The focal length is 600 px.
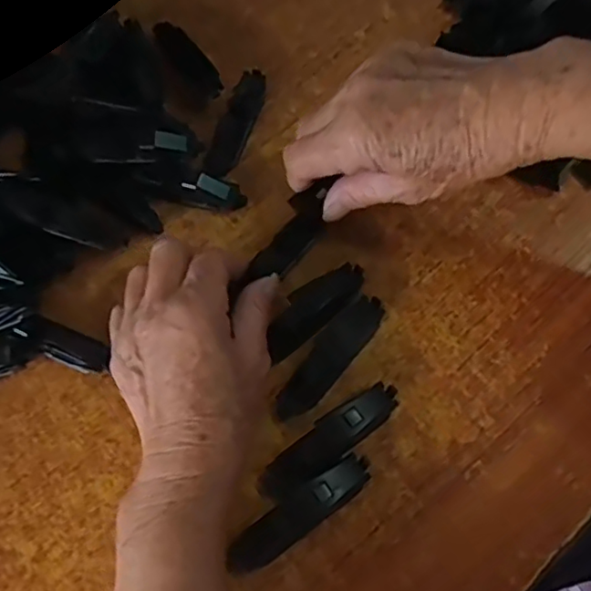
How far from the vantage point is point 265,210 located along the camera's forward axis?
0.376 meters

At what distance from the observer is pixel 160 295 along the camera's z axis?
0.301 meters

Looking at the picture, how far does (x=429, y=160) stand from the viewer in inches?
11.21

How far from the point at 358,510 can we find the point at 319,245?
151mm

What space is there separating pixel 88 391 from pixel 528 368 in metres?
0.246

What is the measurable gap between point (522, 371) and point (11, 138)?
1.144ft

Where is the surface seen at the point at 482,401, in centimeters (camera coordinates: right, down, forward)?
(10.2, 5.8, 32.5)

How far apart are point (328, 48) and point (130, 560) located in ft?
1.121

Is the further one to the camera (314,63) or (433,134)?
(314,63)

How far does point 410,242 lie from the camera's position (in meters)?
0.364

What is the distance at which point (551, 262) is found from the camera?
353mm

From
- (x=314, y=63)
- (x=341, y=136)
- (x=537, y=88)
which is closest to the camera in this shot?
(x=537, y=88)

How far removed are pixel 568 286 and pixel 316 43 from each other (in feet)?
0.775

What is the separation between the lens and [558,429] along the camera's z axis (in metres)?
0.317

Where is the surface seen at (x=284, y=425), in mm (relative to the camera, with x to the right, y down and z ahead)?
(-6, 72, 331)

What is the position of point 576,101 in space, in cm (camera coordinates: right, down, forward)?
(11.7, -8.1, 25.0)

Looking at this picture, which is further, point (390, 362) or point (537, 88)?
point (390, 362)

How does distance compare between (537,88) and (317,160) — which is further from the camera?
(317,160)

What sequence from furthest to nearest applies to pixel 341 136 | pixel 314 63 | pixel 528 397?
pixel 314 63
pixel 528 397
pixel 341 136

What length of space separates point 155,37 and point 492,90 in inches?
9.97

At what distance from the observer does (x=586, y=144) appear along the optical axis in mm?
256

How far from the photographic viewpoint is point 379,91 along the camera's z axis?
0.289 m

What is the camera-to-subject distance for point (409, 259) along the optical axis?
0.358m
